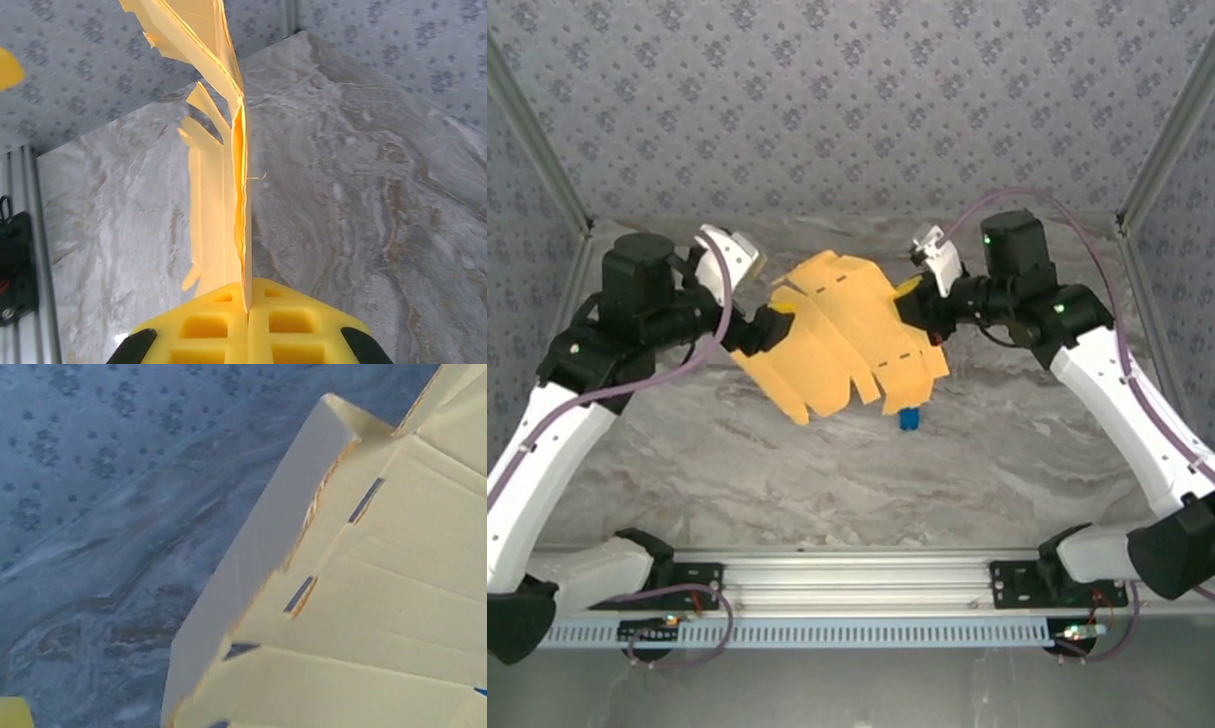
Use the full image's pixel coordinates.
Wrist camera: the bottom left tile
How much further along its pointing direction must the tool tip go to reach the level of the sheet @ (399, 614), in cm?
Answer: approx. 11 cm
I need to center on the sheet @ (399, 614). Shift left or right?
Answer: right
